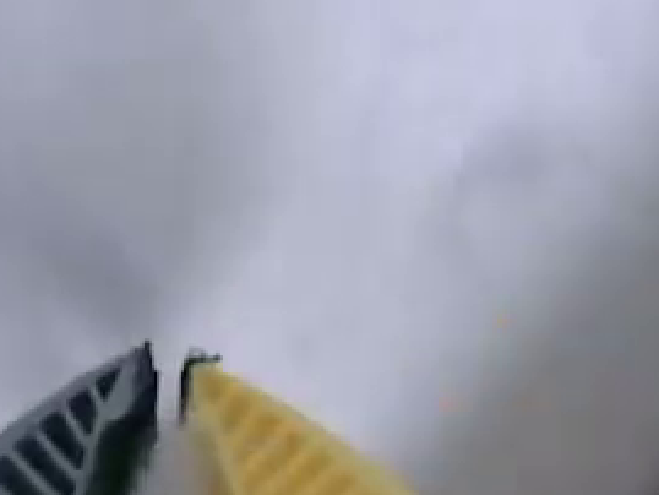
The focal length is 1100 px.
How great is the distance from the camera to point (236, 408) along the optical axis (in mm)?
125

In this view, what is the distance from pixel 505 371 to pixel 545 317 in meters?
0.011

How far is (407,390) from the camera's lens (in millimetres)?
165

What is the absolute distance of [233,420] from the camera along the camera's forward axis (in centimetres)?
12.4

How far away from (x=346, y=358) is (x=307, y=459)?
0.045 meters

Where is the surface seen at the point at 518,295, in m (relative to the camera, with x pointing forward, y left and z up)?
(0.158, -0.026, -0.007)

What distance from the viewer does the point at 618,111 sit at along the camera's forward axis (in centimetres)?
14.3

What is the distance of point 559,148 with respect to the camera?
14.5 centimetres

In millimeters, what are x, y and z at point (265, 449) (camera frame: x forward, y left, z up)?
(118, 7, -22)

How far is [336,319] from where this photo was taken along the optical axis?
0.514ft

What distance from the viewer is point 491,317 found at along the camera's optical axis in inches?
6.27

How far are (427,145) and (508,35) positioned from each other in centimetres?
1.7

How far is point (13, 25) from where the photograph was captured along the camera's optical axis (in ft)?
0.424

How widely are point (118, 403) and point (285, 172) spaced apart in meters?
0.039

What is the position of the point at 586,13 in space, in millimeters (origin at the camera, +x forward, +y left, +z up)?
(135, -31, 28)

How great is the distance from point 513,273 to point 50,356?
0.066 meters

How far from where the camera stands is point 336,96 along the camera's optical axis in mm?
138
